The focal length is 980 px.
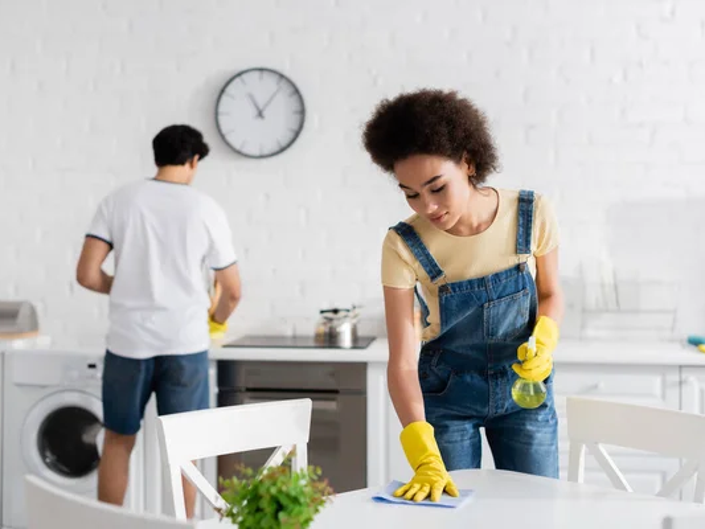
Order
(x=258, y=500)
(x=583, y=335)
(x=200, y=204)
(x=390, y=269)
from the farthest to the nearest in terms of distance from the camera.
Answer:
1. (x=583, y=335)
2. (x=200, y=204)
3. (x=390, y=269)
4. (x=258, y=500)

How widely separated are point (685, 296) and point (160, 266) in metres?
2.17

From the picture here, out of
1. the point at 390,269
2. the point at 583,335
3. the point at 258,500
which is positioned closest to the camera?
the point at 258,500

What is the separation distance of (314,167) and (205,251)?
3.38 feet

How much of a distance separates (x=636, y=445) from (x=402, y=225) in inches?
27.7

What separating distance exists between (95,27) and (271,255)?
50.5 inches

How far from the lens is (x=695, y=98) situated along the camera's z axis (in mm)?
4019

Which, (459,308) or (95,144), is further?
(95,144)

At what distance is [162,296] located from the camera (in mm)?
3237

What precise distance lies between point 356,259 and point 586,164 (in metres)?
1.04

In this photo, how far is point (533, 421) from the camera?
81.5 inches

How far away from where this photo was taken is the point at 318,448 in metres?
3.65

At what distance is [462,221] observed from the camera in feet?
6.83

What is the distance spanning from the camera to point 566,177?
4084mm

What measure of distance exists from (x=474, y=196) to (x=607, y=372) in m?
1.70

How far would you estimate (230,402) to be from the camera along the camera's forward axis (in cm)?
369

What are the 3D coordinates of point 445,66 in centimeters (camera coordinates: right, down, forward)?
(39, -84, 413)

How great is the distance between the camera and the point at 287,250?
4.22 m

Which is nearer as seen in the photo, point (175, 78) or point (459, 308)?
point (459, 308)

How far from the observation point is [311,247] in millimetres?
4211

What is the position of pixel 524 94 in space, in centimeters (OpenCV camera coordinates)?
(72, -71, 410)

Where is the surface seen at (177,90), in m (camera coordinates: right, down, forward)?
(-0.76, -0.76, 4.28)

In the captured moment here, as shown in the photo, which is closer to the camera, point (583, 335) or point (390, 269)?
point (390, 269)
